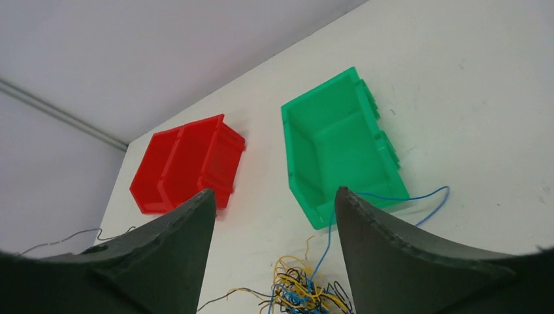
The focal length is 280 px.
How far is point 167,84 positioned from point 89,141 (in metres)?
0.36

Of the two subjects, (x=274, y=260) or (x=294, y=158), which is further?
(x=274, y=260)

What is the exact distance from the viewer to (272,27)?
61.3 centimetres

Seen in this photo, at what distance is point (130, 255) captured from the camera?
0.07 meters

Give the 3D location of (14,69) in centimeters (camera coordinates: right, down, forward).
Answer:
(-66.9, -23.0, 71.1)

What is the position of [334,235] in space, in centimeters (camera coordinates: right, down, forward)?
(7.5, 9.8, 36.7)

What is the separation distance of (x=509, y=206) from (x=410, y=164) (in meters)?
0.11

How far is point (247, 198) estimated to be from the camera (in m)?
0.49

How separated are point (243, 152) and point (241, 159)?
0.02 m

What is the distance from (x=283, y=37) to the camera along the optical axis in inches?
24.93

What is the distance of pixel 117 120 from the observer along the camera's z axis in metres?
0.87

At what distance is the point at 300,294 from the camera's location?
0.34 m

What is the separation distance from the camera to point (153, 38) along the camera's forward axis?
25.21 inches

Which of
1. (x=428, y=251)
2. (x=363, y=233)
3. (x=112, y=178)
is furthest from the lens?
(x=112, y=178)

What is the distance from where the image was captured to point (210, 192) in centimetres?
13.7

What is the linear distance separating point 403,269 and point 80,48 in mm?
826

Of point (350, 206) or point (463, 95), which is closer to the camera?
point (350, 206)
